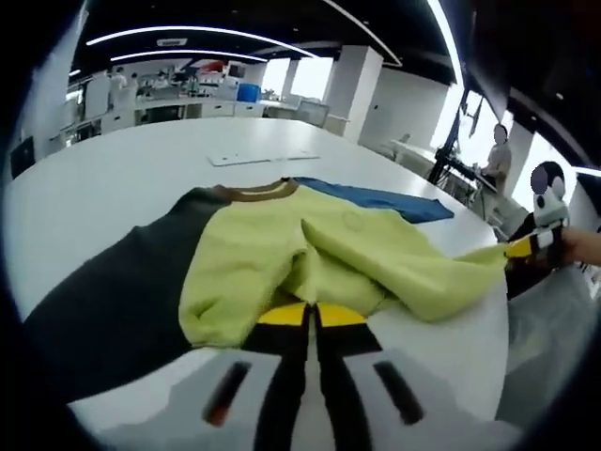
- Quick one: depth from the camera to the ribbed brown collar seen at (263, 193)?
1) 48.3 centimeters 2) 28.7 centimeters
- 2) 28.7 centimeters
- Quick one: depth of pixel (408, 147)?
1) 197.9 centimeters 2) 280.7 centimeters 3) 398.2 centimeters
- 1) 197.9 centimeters
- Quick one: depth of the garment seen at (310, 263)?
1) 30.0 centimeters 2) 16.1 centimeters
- 2) 16.1 centimeters
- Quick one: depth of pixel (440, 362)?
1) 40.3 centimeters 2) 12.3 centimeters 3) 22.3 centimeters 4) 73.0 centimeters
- 2) 12.3 centimeters
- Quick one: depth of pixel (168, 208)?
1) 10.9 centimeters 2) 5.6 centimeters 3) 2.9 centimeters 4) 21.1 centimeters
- 4) 21.1 centimeters
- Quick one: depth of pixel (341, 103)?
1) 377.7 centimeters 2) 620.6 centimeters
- 1) 377.7 centimeters
